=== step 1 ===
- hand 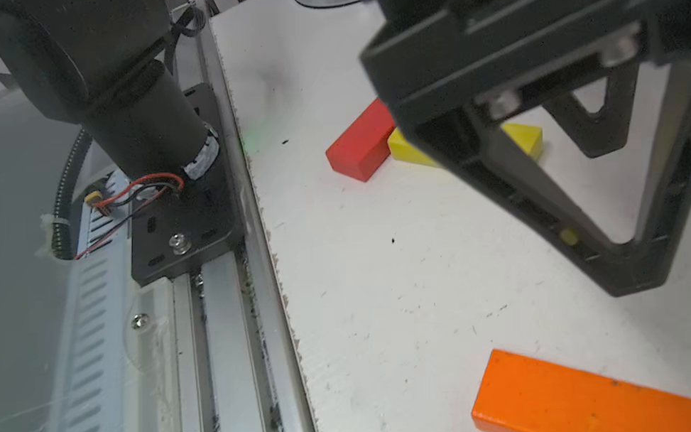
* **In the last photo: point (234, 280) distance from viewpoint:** 0.276 m.
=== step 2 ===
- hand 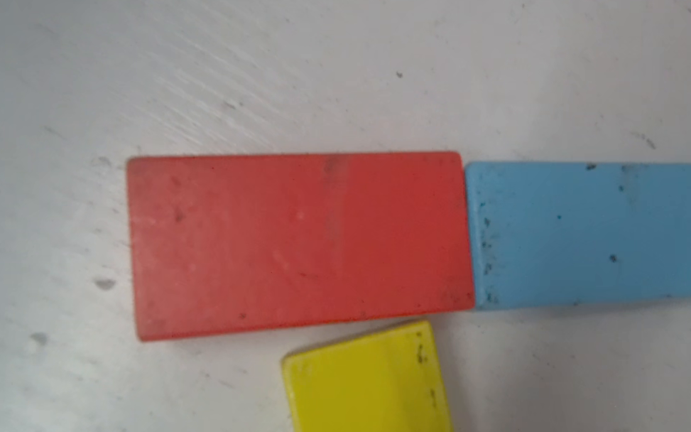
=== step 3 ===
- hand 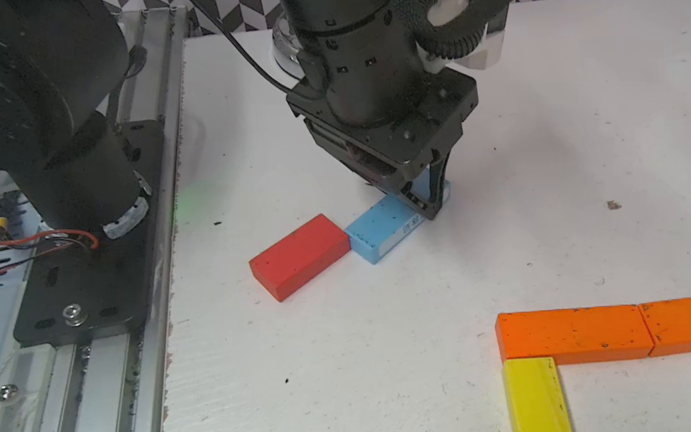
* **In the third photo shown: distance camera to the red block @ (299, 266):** 0.314 m.
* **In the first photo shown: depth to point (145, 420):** 0.229 m.
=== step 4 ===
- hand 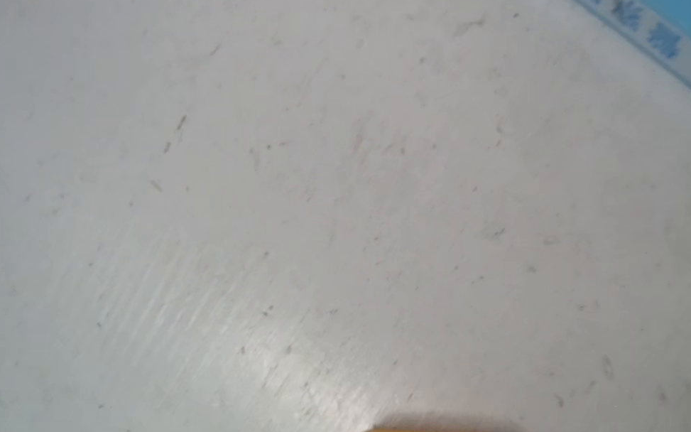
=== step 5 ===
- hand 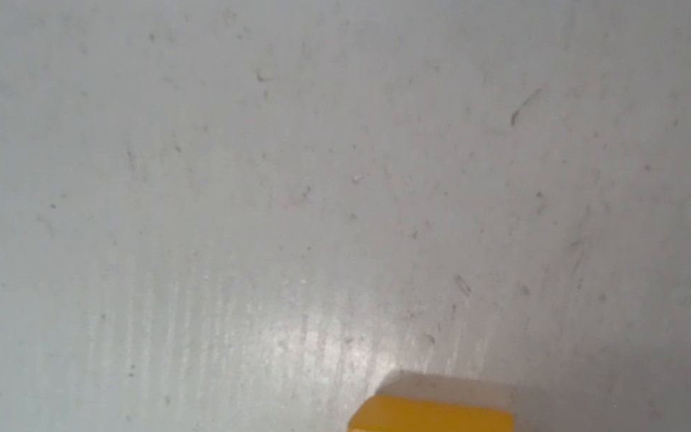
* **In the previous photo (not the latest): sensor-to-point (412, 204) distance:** 0.108 m.
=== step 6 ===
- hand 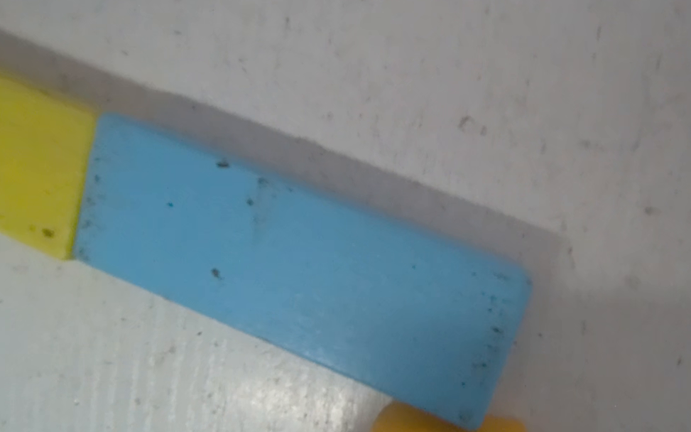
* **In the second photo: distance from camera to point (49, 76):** 0.102 m.
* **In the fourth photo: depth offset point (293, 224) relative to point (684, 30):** 0.032 m.
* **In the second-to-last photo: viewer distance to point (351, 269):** 0.091 m.
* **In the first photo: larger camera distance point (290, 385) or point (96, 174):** Point (96, 174).
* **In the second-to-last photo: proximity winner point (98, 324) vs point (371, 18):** Point (371, 18).
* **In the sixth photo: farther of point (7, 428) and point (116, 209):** Point (7, 428).
